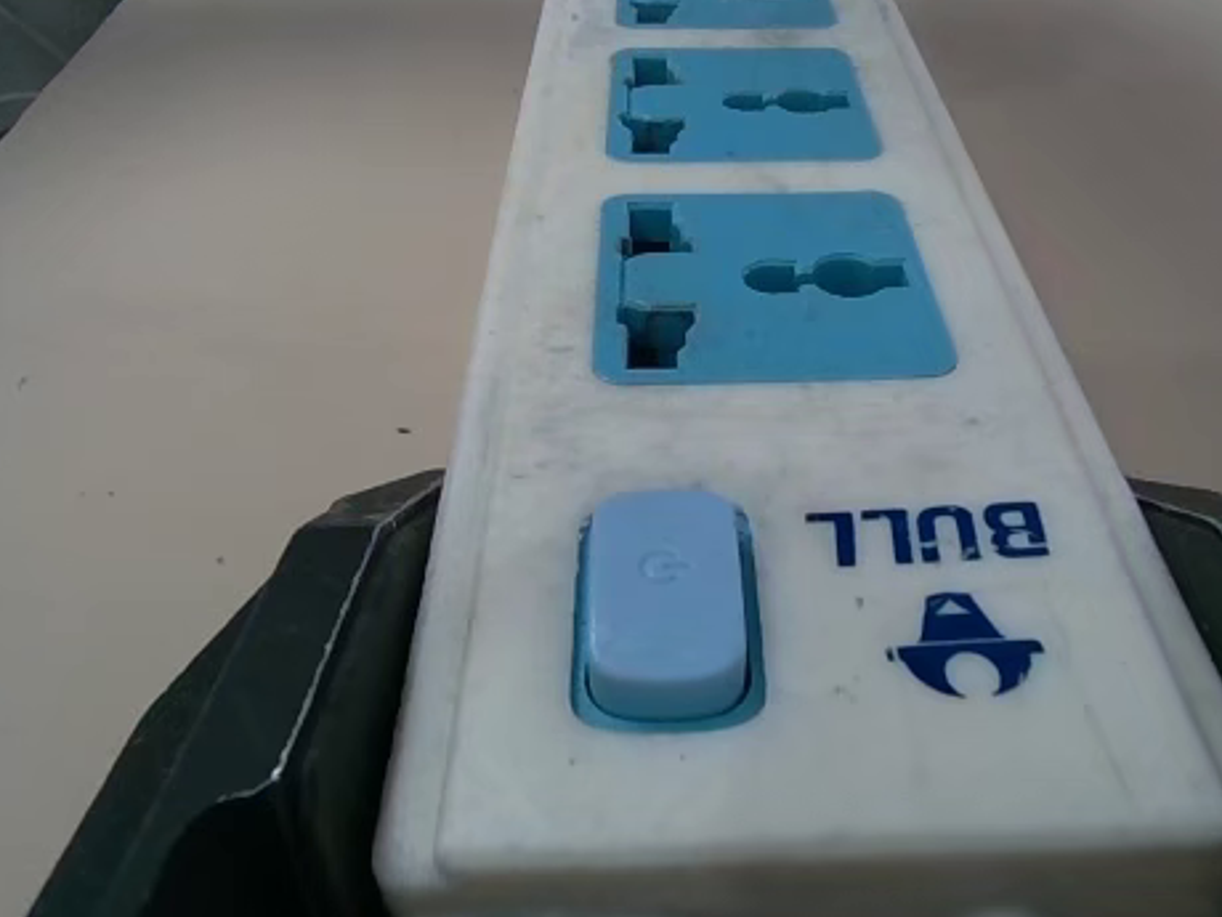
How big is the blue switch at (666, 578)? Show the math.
True size ≈ 1.6 cm
Endpoints: (666, 490), (666, 726)
Size in pixels = 726 - 490 = 236 px
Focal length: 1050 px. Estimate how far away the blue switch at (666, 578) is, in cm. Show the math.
Distance from the camera = focal length × true size / size in pixels = 1050 × 1.6 / 236 = 7.1 cm
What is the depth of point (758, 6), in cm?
15.4
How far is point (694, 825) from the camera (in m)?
0.061
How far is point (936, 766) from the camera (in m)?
0.063
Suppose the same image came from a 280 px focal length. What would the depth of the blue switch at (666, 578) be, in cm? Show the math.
Distance from the camera = focal length × true size / size in pixels = 280 × 1.6 / 236 = 1.9 cm
